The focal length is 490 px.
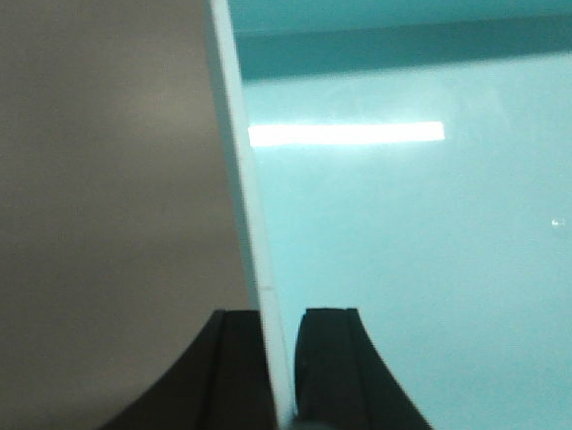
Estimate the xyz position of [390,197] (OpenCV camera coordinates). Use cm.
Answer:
(4.6, -0.8, 21.4)

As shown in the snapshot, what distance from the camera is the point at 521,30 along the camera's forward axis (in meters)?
0.25

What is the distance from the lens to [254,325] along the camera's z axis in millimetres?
99

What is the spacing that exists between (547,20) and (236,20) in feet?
0.55

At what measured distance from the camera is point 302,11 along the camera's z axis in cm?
21.2

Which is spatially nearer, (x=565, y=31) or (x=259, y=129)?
(x=259, y=129)

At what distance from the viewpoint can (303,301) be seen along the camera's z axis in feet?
0.64

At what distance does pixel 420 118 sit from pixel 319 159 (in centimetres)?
5.3

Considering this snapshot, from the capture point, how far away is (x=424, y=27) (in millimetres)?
240

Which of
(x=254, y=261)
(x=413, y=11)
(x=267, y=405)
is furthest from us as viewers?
(x=413, y=11)

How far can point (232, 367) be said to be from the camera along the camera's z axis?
8.8 centimetres

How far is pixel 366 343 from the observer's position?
9.5 cm

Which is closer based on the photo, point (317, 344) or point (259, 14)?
point (317, 344)

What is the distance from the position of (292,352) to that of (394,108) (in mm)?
116

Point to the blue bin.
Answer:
(416, 233)

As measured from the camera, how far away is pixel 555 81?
0.24 meters

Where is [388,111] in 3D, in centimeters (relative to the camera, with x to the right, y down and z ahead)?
(4.6, -4.7, 22.1)

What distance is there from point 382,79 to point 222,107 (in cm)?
12.8
